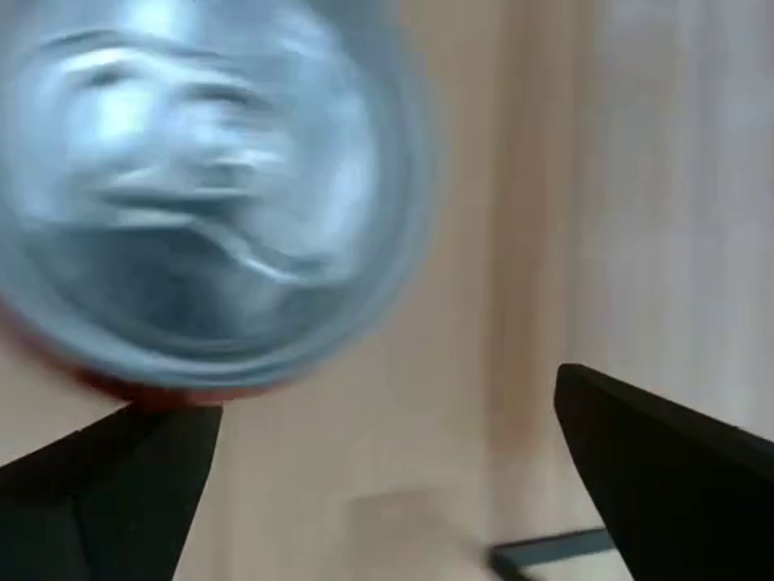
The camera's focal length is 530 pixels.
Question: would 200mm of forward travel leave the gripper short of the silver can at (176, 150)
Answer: nope

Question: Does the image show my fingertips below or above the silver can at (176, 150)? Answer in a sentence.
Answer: The fingertips appear below the silver can at (176, 150) in the image.

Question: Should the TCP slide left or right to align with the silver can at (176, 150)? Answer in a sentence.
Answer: To bring the tool in line with the silver can at (176, 150), nudge it left.

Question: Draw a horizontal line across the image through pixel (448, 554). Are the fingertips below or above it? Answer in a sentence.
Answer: In the image, the fingertips are above pixel (448, 554).

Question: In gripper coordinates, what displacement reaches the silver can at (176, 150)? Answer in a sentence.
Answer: The fingertips will meet the silver can at (176, 150) after a gripper-frame move of 66mm left, 39mm up and 78mm forward.

